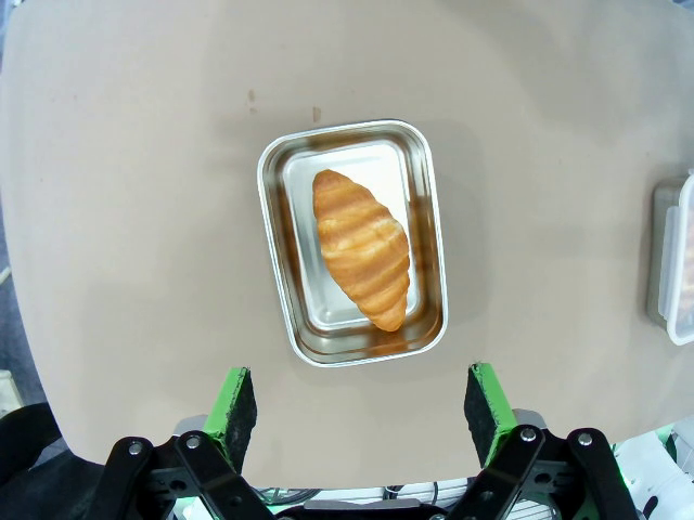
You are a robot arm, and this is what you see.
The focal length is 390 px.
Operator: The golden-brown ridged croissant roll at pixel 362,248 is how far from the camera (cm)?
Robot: 29.7 cm from the camera.
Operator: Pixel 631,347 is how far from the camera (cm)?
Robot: Close to 37.6 cm.
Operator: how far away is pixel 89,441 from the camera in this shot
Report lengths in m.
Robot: Roughly 0.405 m.
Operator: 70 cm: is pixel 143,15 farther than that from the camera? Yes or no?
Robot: no
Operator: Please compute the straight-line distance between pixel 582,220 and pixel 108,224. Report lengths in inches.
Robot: approx 18.2 in
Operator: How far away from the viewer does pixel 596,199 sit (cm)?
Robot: Around 33.2 cm.
